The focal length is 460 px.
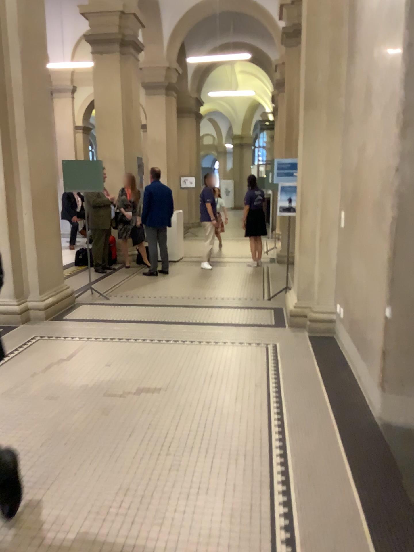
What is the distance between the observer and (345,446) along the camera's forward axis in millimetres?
2605

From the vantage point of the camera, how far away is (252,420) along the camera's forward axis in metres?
2.87

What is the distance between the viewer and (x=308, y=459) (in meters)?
2.48

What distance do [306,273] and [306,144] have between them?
132cm

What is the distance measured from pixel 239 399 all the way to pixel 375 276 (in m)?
1.23

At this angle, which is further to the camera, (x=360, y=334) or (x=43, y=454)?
(x=360, y=334)

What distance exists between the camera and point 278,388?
132 inches

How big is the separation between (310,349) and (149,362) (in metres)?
1.45

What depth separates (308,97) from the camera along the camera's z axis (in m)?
4.56

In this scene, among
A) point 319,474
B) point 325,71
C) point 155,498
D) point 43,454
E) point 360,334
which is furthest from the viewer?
point 325,71

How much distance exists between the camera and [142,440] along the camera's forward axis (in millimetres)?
2676

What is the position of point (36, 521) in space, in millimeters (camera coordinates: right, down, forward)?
(-751, 1116, 2023)

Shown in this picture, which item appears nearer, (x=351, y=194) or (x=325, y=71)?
(x=351, y=194)

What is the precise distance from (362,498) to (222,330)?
267cm

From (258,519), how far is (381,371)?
1.23 metres

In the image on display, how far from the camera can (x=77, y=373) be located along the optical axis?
363cm

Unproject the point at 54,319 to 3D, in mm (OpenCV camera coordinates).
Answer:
(-1635, 528, 4902)

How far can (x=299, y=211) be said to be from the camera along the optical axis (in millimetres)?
4816

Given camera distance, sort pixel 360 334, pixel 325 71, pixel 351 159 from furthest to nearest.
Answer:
pixel 325 71 → pixel 351 159 → pixel 360 334

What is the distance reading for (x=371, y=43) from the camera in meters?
3.25

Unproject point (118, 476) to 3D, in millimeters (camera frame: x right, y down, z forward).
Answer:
(-448, 1058, 2338)

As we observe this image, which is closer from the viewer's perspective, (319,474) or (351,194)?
(319,474)

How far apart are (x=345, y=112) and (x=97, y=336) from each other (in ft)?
10.2
